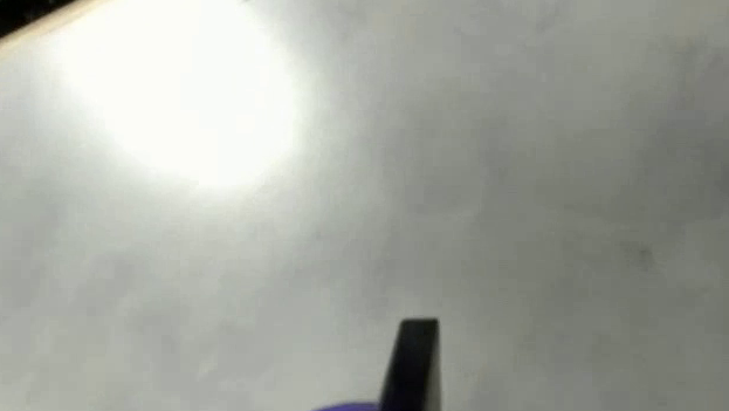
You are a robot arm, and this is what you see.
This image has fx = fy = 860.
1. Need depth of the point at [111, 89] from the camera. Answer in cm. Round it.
Roughly 35cm
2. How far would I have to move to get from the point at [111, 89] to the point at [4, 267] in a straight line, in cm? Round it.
Roughly 8cm
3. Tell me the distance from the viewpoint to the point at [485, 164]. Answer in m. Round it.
Roughly 0.26m
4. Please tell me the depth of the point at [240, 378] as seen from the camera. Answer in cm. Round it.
Roughly 30cm
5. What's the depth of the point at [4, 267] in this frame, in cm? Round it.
Roughly 37cm
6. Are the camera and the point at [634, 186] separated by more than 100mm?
Yes
